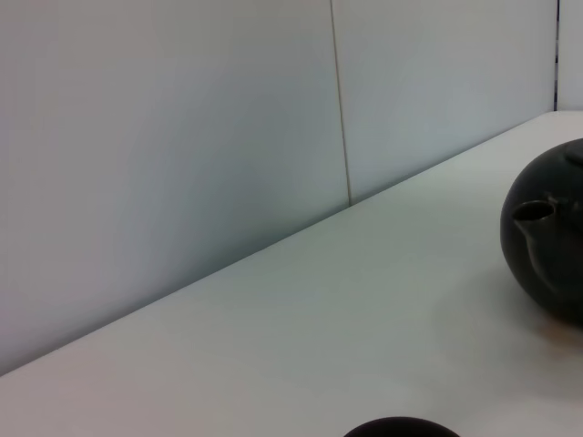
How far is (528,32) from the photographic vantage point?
2.227 ft

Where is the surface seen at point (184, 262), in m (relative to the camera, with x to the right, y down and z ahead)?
(-0.074, 0.031, 0.410)

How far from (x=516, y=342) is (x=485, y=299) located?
45 millimetres

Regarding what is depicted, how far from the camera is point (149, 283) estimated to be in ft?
1.294

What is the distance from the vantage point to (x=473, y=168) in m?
0.565

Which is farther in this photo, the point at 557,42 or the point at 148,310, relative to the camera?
the point at 557,42

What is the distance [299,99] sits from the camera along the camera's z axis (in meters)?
0.452

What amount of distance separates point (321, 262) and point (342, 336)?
101 millimetres

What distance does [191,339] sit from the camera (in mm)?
335

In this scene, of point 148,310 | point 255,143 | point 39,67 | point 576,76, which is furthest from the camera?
point 576,76

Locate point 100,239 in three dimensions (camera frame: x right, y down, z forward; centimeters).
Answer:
(-12.0, 1.3, 36.4)

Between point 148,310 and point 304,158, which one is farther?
point 304,158

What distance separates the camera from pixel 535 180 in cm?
28.2

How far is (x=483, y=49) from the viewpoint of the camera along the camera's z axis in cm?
61.8

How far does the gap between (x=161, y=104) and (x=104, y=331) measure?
15.4 cm

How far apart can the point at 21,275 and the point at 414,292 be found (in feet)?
0.786

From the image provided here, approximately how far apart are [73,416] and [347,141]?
32.1cm

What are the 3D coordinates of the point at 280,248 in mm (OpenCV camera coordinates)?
(-4, 22, 443)

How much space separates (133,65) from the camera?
0.355 meters

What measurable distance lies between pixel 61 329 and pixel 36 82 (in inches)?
6.05

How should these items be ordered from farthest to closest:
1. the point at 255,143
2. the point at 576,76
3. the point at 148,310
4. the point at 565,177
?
the point at 576,76 → the point at 255,143 → the point at 148,310 → the point at 565,177

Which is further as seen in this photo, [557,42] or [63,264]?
[557,42]

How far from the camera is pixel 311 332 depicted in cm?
32.1
